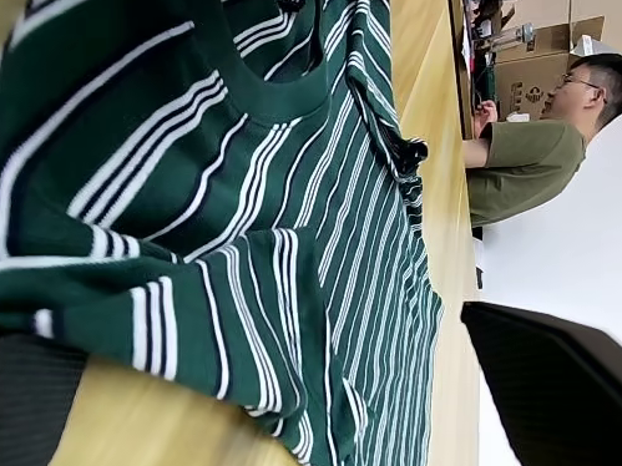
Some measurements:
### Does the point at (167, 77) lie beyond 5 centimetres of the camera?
Yep

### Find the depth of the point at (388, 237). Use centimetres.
The camera is 32.0 centimetres from the point at (388, 237).

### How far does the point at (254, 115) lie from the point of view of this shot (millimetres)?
About 164 millimetres.

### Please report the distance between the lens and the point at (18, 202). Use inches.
The depth is 3.2 inches.

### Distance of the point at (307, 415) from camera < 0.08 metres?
Nope

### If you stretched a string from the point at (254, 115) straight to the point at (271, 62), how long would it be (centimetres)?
My estimate is 3.8 centimetres.

